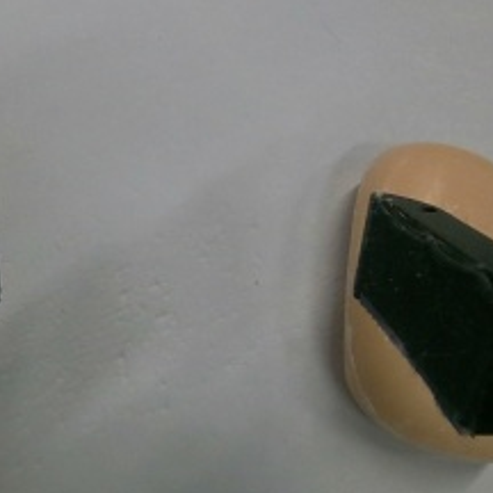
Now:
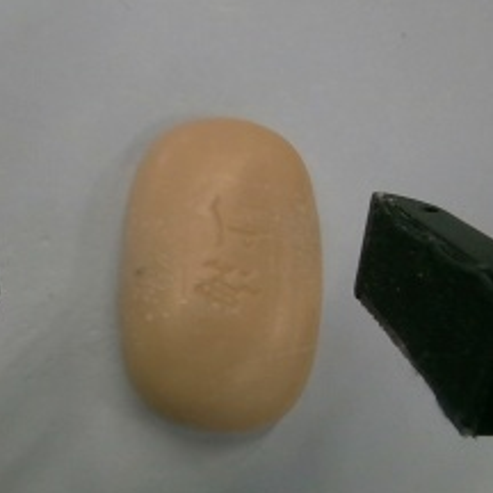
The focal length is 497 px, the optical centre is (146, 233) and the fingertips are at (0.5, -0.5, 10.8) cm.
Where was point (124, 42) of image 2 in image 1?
[331, 68]
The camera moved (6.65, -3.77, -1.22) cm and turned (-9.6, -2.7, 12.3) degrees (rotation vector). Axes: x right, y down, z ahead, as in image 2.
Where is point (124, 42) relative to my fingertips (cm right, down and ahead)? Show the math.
In image 1: (331, 68)
Lens distortion: small
Corrected for the turn = (331, 68) rotated by (9.6, 2.7, -12.3) degrees = (321, -78)
Shift in x = 321 - 124 = 197 px
Pixels from centre = 321 - 146 = 175 px
Depth = (focal length * move right - pixels from centre * move ahead) / shift = (497 * 6.65 - 175 * (-1.22)) / 197 = (3305.05 - (-213.5)) / 197 = 3518.55 / 197 = 17.9 cm
Right of the camera = (x - centre x) * depth / focal length = (124 - 146) * 17.9 / 497 = -0.8 cm
Down from the camera = (y - centre y) * depth / focal length = (42 - 233) * 17.9 / 497 = -6.9 cm
Offset = (right, down, depth) - fingertips = (-0.8, -6.9, 17.9) - (0.5, -0.5, 10.8) = (-1.3, -6.4, 7.1) cm
Between the fingers? no
